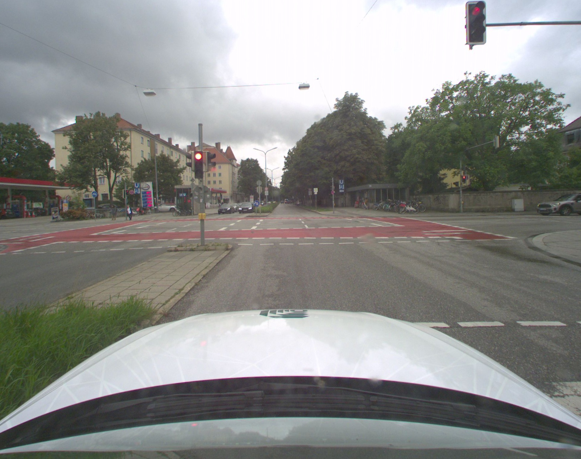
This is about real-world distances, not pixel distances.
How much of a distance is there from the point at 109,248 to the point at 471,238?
13275 millimetres

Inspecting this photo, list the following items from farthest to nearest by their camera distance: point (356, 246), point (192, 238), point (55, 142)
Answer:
point (55, 142) → point (192, 238) → point (356, 246)

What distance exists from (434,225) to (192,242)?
12.5 metres

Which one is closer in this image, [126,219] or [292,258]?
[292,258]

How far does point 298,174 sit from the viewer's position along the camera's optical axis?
151 ft

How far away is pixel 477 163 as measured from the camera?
26.1 meters

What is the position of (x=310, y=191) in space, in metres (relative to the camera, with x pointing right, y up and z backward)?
(3.63, 7.17, -54.17)

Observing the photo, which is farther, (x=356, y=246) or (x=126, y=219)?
(x=126, y=219)

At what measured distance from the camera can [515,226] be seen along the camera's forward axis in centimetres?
1503

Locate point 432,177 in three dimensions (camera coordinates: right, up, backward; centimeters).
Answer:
(1496, 550, -3116)

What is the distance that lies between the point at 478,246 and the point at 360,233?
453 cm

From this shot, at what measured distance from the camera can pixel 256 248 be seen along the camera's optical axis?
31.3 feet

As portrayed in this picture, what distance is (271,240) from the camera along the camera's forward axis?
1114 centimetres

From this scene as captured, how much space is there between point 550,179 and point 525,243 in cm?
2527

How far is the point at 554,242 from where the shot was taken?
9.71 m

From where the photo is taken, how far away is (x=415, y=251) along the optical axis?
861 cm

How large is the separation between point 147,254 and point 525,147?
30734 millimetres

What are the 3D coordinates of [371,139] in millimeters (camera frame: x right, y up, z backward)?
(13309, 14759, -47681)

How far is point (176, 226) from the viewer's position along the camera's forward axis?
19.1 m

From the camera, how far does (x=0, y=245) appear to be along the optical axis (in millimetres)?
12545

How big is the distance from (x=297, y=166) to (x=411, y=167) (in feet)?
65.2

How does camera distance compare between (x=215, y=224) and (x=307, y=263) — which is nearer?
(x=307, y=263)

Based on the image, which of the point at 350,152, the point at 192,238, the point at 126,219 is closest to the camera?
the point at 192,238
